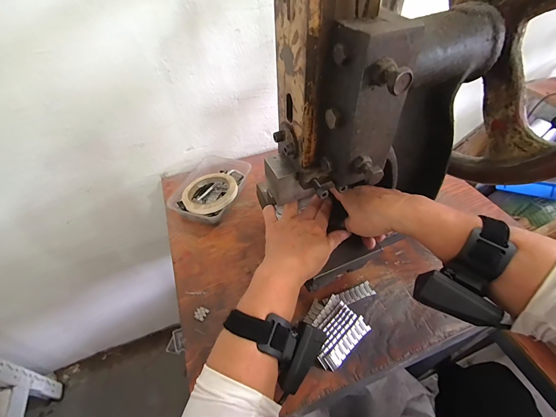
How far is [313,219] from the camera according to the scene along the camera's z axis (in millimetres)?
370

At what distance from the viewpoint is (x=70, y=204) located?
60.0cm

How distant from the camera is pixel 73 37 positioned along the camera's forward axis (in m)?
0.422

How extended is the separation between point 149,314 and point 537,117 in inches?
58.33

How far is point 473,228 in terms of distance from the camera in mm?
258

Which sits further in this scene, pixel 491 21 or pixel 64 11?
pixel 64 11

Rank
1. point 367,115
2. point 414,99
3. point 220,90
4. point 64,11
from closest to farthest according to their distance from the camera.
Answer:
point 367,115 → point 414,99 → point 64,11 → point 220,90

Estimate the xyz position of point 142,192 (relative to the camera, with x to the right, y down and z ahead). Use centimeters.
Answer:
(-31.8, -3.7, 65.1)

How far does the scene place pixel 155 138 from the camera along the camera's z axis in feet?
1.899

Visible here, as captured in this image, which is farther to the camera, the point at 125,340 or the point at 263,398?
the point at 125,340

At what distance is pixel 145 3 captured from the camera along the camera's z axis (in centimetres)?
42.9

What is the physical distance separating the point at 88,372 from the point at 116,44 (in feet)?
3.628

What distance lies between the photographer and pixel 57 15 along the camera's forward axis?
39.9 centimetres

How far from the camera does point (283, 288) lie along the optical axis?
29.5cm

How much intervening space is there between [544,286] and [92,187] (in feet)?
2.393

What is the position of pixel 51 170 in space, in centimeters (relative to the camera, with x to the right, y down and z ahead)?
(-44.0, -7.3, 54.0)

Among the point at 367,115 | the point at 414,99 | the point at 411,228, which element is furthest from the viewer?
the point at 414,99

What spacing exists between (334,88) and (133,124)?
455mm

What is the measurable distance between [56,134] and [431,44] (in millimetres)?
597

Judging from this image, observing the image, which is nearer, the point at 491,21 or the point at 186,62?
the point at 491,21

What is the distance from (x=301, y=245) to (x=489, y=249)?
7.11 inches

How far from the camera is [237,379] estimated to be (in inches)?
9.60

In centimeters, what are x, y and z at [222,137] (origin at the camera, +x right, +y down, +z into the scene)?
(-12.6, -16.1, 63.1)
